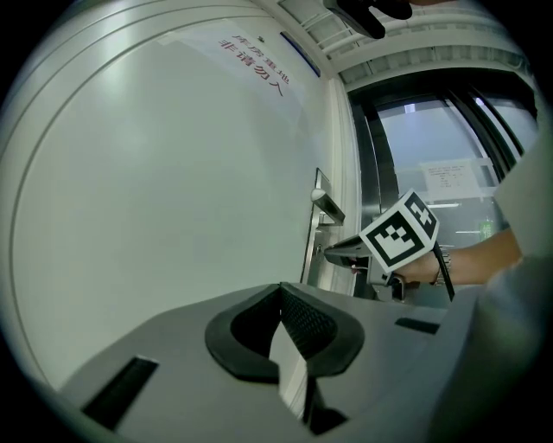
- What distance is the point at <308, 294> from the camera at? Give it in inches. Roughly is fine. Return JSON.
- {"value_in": 3}
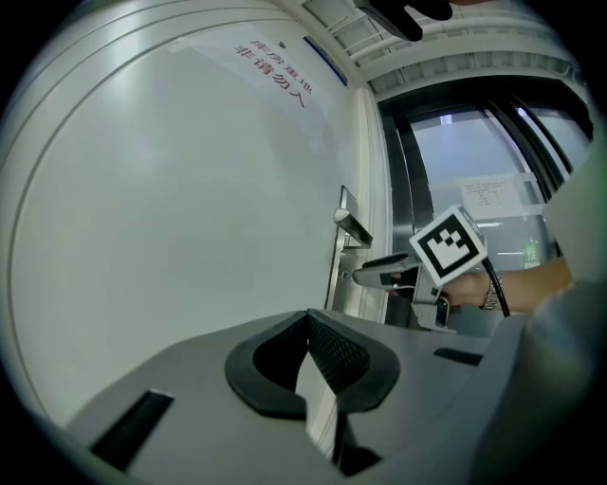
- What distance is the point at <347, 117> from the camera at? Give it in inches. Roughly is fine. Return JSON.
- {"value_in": 15}
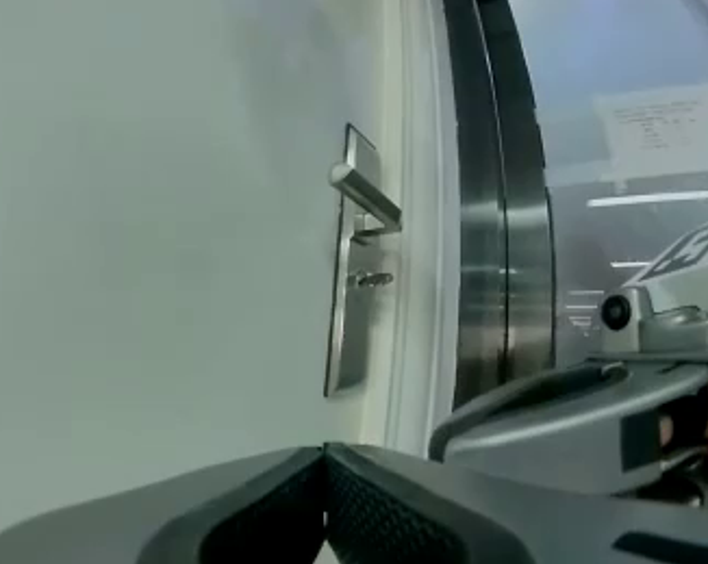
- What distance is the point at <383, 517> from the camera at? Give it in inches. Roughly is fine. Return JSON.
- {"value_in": 3}
